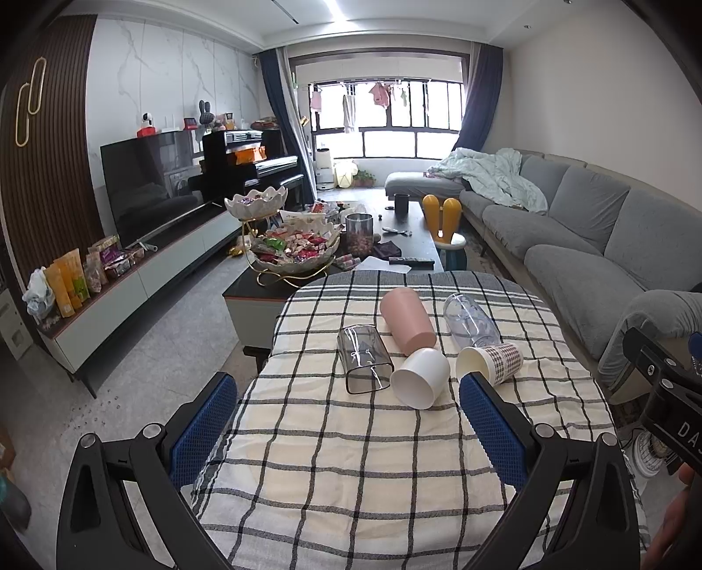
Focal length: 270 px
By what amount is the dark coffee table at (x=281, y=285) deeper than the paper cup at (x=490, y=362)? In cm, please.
The dark coffee table at (x=281, y=285) is 51.1 cm farther back.

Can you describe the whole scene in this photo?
Several cups lie on their sides on a surface covered with a checked cloth, with a gripper's two jaws in front of them. Behind is a living room with a long sofa, a coffee table holding snacks, and a television on the left. Laundry hangs by a bright window at the far end.

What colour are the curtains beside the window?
The curtains are dark blue and grey.

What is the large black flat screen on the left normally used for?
Watching programmes and films

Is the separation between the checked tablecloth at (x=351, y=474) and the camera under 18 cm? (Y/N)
N

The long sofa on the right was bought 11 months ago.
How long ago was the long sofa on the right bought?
11 months ago

